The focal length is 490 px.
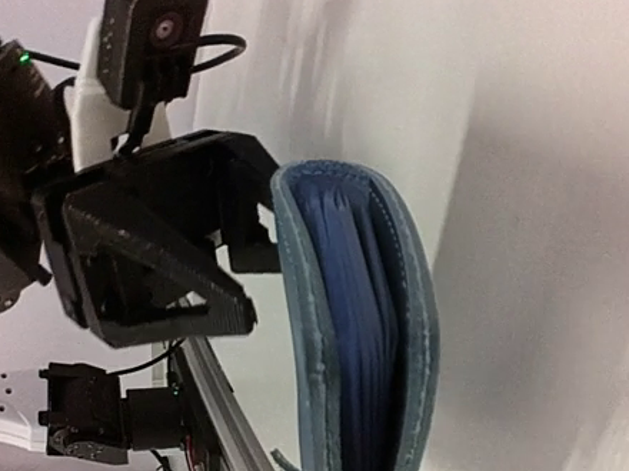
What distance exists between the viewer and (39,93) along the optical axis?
224 mm

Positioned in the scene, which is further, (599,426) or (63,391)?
(63,391)

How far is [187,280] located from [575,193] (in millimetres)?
118

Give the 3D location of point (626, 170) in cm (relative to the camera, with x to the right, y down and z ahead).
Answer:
(6.7, -1.5, 9.1)

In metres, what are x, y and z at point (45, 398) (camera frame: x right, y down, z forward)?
(-0.245, 0.141, 0.380)

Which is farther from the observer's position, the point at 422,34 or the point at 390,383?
the point at 422,34

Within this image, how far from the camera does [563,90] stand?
0.354 feet

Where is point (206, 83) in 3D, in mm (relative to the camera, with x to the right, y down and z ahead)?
(-119, -168, 517)

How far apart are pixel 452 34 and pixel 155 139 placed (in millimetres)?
143

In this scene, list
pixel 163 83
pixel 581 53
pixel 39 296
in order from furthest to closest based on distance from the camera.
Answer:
pixel 39 296 > pixel 163 83 > pixel 581 53

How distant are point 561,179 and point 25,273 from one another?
0.885 ft

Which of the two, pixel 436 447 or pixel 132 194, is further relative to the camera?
pixel 132 194

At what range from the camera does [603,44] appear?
0.10 meters

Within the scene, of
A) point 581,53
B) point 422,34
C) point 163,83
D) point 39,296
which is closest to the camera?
point 581,53

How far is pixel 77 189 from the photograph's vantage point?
0.19m

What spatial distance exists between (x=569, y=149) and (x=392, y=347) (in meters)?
0.07

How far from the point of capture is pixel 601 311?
0.316 feet

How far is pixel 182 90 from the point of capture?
0.20 m

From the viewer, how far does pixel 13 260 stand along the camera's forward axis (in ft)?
0.80

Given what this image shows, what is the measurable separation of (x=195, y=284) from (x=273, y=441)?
17.8 cm

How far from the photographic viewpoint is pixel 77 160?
0.20 metres

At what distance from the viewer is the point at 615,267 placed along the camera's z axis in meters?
0.09

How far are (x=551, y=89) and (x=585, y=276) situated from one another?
0.05 metres
